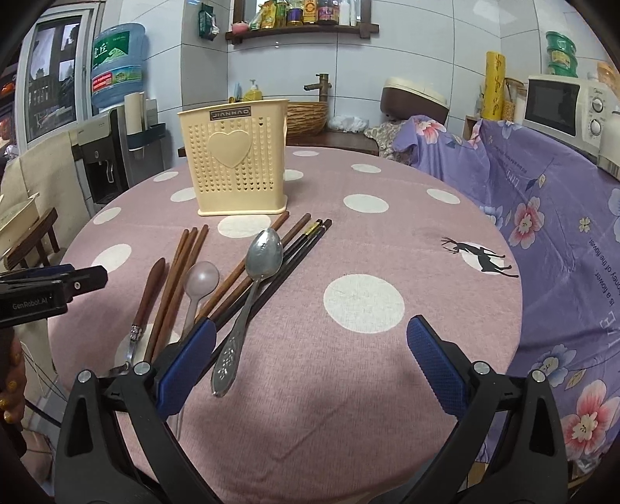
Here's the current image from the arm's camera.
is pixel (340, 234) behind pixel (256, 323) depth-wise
Yes
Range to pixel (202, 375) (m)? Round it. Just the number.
0.14
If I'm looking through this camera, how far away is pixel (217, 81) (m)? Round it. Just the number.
0.93
